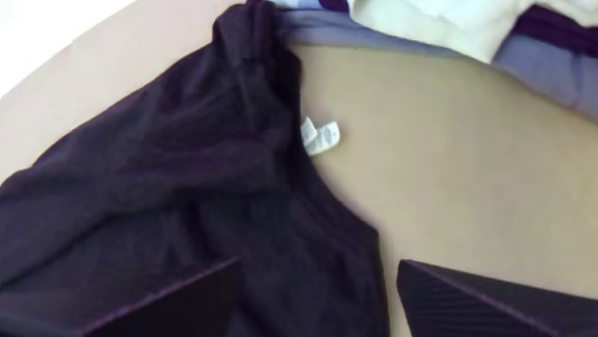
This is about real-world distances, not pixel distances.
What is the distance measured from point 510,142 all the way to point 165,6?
360 millimetres

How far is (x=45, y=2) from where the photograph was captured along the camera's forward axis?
1.296 ft

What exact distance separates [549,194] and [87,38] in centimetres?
50.5

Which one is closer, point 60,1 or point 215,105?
point 215,105

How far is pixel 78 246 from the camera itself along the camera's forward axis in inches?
12.11

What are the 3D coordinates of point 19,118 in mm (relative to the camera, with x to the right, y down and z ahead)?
(-377, -67, 412)

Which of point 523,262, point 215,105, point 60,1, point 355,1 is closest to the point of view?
point 523,262

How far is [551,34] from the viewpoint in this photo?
20.4 centimetres

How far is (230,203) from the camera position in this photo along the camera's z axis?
27.2cm

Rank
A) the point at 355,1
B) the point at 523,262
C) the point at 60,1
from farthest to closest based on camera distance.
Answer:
the point at 60,1 > the point at 355,1 > the point at 523,262

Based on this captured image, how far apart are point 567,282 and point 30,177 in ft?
1.566

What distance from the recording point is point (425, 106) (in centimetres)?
25.5

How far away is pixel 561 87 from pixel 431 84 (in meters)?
0.095

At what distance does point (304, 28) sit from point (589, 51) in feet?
0.720

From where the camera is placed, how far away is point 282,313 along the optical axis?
0.777 ft

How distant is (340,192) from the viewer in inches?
10.02

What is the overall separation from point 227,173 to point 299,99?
0.256ft

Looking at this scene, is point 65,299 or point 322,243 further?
point 322,243

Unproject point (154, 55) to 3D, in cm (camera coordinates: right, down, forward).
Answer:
(-14.5, -11.2, 35.3)

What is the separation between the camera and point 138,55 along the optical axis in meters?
0.362

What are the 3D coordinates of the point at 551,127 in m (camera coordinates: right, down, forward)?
(0.173, -0.029, 0.222)

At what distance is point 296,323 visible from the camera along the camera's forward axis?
232mm
